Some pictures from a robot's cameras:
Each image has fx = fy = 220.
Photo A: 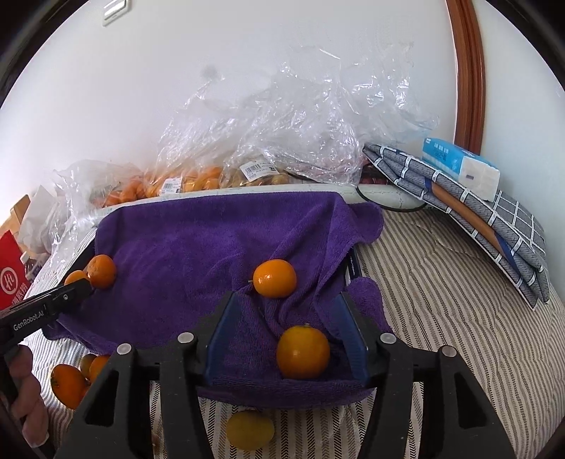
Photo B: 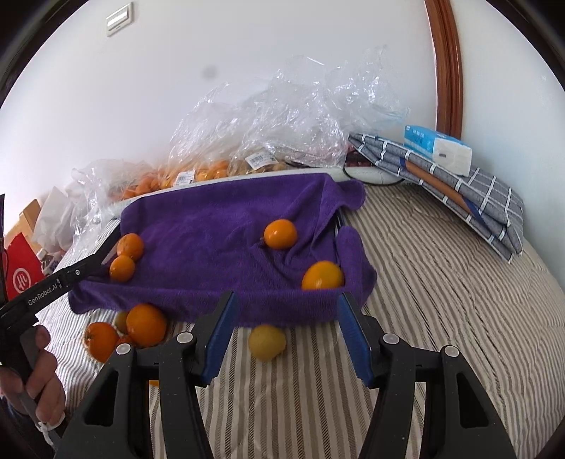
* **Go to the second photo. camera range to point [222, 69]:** 346mm
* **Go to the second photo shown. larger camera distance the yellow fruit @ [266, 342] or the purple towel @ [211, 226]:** The purple towel
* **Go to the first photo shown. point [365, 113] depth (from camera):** 211mm
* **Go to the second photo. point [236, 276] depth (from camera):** 208mm
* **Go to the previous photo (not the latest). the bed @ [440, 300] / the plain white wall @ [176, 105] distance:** 518mm
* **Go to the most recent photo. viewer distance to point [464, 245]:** 204mm
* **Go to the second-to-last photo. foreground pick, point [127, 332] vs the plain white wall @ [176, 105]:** Point [127, 332]
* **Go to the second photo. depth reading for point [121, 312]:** 164mm
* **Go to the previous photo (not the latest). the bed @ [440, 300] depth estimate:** 156mm
